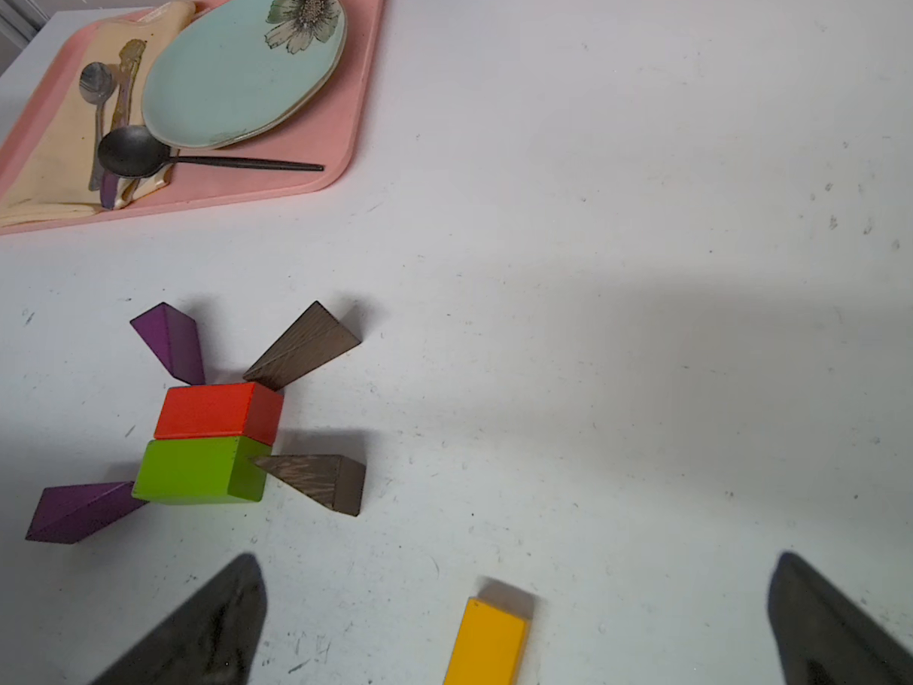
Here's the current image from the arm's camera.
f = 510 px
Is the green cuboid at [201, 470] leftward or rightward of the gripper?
Left
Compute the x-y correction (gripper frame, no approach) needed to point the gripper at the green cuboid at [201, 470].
Left 17 cm; down 12 cm
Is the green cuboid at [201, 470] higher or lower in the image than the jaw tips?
Higher
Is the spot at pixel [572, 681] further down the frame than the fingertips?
Yes
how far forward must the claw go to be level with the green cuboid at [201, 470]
14 cm
